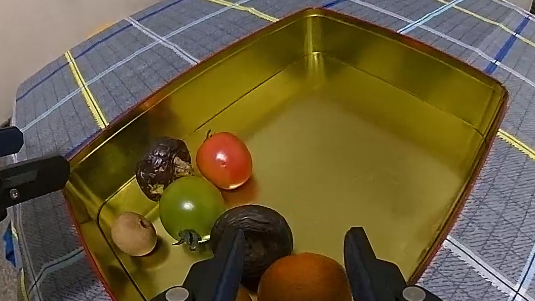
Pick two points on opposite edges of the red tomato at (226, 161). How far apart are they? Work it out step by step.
Actual size ≈ 3.4 cm
Endpoints: (202, 143), (249, 178)
Size in pixels = √((249 − 202)² + (178 − 143)²) = 59 px
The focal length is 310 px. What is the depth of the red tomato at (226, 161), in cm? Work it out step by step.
Distance = focal length × actual size ÷ size in pixels = 310 × 3.4 ÷ 59 = 17.9 cm
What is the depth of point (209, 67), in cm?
20.3
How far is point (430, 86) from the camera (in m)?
0.213
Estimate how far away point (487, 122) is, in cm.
18.8
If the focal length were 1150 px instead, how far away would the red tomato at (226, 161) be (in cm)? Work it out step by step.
Distance = focal length × actual size ÷ size in pixels = 1150 × 3.4 ÷ 59 = 66.3 cm
